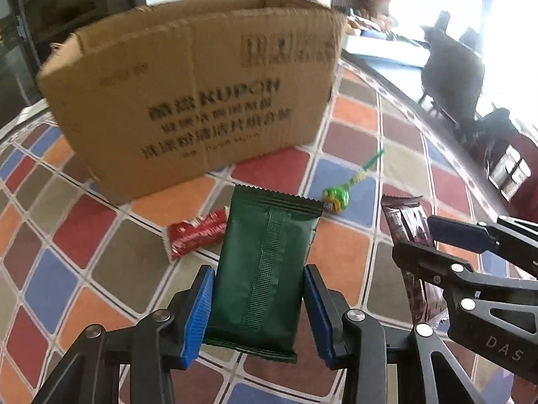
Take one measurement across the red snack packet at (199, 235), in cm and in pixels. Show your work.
Real size ≈ 2.4 cm
Edge pixels: (193, 218), (203, 247)
Size in pixels = √((203 - 193)² + (247 - 218)²) = 31 px
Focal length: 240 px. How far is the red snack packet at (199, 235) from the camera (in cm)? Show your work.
Distance = focal length × real size / size in pixels = 240 × 2.4 / 31 = 18.6 cm
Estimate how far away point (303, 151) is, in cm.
25.1
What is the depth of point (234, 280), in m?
0.112
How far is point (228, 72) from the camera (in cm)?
14.3
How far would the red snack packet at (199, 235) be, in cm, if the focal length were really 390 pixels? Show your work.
Distance = focal length × real size / size in pixels = 390 × 2.4 / 31 = 30.2 cm
